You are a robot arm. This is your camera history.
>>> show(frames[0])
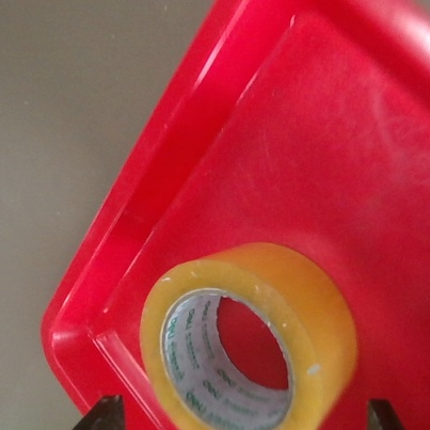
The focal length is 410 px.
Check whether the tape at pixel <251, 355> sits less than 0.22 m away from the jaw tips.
Yes
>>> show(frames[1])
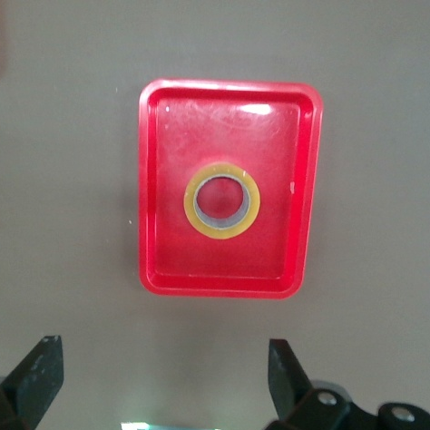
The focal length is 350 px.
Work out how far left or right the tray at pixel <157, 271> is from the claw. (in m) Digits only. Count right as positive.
-0.043
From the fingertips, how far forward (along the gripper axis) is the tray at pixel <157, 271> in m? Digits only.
0.425
